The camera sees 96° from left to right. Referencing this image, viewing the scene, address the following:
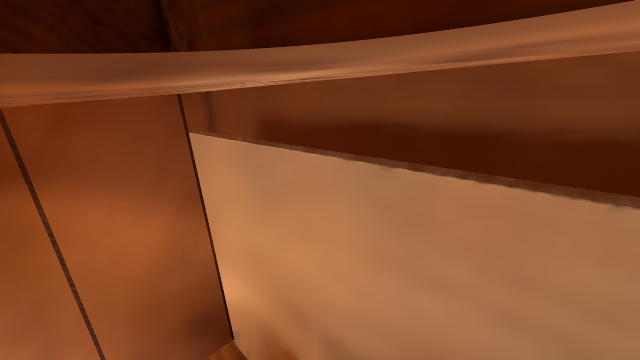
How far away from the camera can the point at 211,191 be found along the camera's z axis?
0.54 m

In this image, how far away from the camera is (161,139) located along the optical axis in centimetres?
101.3

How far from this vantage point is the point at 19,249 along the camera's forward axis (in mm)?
813

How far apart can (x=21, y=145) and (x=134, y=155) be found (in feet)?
0.86

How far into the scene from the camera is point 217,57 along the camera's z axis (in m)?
0.02

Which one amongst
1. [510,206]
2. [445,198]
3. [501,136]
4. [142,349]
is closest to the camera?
[510,206]

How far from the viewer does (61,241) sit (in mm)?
874

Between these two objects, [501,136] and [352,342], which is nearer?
[352,342]

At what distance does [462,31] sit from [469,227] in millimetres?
208

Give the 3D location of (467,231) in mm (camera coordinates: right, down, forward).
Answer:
(103, 36, 200)

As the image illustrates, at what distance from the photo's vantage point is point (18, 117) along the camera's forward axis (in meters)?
0.77

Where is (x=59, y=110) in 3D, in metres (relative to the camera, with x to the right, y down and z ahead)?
(-0.743, -0.198, 0.819)

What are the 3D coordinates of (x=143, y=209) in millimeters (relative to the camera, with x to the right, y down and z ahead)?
(-624, 104, 1013)

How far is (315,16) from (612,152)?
0.38 meters

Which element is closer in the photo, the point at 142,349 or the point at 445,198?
the point at 445,198

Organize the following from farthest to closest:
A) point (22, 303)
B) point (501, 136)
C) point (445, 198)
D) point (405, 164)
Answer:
1. point (22, 303)
2. point (501, 136)
3. point (405, 164)
4. point (445, 198)

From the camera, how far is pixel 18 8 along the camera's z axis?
295 mm

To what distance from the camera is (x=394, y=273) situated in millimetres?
261

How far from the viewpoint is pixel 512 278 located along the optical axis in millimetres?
187

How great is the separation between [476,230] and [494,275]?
0.03 meters

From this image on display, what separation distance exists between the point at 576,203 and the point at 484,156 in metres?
0.31

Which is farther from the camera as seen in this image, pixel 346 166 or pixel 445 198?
pixel 346 166

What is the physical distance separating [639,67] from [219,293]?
55.42 inches
